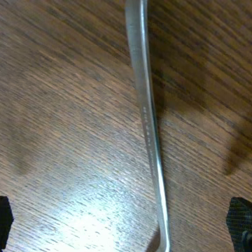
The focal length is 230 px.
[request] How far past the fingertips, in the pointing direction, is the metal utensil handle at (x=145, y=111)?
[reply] 1.9 centimeters
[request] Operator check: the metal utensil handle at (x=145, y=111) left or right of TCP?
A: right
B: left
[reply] A: right
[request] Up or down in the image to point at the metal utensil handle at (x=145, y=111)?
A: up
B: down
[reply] A: up
